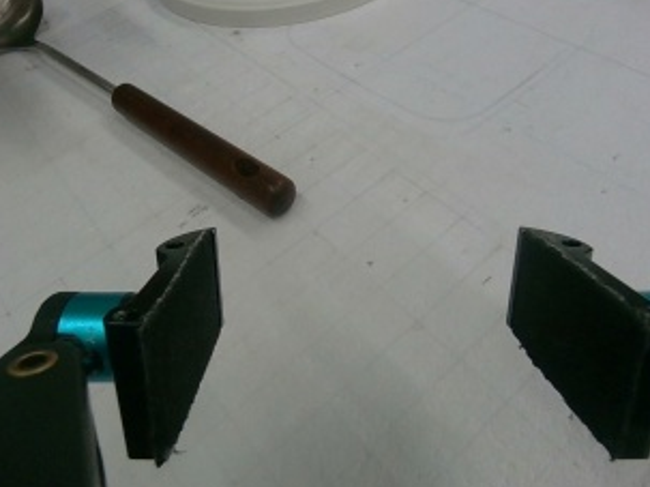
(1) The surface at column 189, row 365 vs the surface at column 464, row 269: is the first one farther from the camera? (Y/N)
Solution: N
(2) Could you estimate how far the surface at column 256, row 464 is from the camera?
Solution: 146 mm
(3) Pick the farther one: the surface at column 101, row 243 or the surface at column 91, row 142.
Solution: the surface at column 91, row 142
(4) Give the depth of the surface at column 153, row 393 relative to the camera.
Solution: 69 mm
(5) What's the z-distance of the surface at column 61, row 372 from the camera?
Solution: 62 mm
